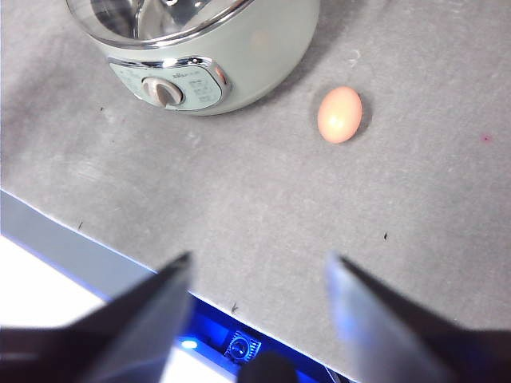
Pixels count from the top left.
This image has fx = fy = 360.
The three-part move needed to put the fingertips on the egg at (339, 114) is 7.6 cm to the right, 1.4 cm up and 23.8 cm forward.
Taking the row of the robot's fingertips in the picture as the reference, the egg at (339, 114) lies above it.
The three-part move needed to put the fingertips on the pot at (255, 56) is 0.5 cm to the left, 6.7 cm up and 24.8 cm forward.
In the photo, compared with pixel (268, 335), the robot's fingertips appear higher.
